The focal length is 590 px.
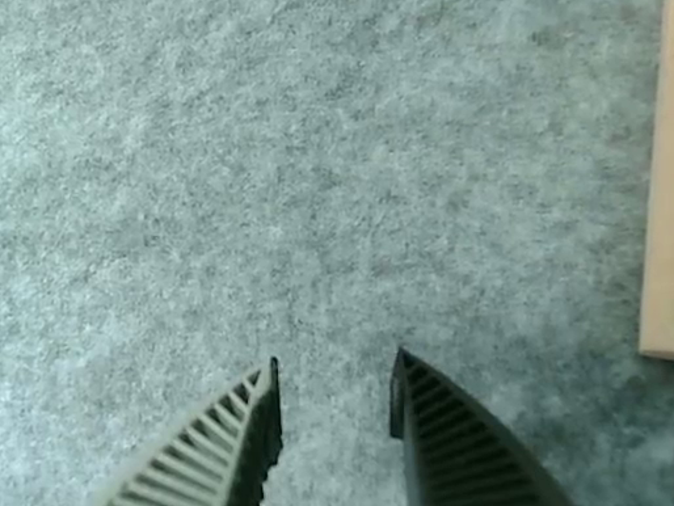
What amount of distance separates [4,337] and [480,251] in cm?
16.1

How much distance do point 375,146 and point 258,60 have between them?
2.18 inches

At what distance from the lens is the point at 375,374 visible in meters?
0.155

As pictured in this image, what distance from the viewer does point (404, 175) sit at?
0.170m

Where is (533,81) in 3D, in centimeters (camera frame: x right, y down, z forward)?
(5.4, -4.7, 16.5)

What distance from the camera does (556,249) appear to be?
0.149 meters

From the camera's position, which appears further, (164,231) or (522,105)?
(164,231)

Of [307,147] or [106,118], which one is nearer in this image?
[307,147]

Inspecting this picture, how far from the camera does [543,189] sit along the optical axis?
0.155m

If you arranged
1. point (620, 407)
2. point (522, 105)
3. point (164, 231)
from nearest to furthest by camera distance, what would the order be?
point (620, 407)
point (522, 105)
point (164, 231)

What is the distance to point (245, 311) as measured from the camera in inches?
6.85

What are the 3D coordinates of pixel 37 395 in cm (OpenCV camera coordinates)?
(-9.6, 4.6, 19.0)

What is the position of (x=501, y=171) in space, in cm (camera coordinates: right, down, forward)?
(4.4, -2.2, 16.0)

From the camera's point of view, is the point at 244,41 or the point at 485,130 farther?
the point at 244,41

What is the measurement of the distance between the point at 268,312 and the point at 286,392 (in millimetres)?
24

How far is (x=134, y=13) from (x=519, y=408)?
0.196 m

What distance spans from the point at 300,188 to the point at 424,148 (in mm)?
39

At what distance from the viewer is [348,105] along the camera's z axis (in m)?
0.183

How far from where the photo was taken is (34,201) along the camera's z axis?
0.712 feet

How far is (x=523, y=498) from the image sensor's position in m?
0.080

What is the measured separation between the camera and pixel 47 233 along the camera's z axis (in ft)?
0.688

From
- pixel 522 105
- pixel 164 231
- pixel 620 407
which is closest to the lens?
pixel 620 407

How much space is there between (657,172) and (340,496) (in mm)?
111
